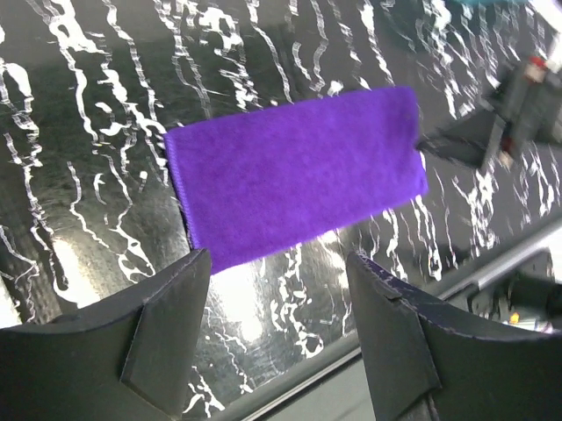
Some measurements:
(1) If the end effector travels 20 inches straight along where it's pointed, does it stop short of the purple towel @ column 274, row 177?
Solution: No.
